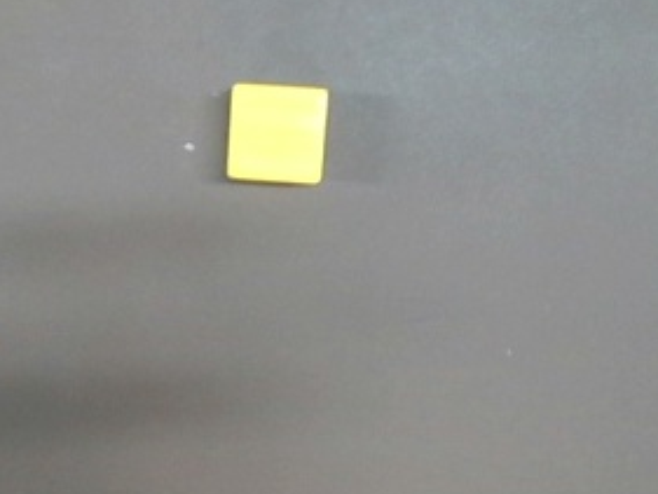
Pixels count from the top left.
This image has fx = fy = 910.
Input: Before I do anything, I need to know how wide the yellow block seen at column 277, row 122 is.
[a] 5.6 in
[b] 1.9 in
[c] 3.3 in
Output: b
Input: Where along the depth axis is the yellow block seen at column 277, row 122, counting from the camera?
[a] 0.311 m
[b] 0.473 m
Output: b
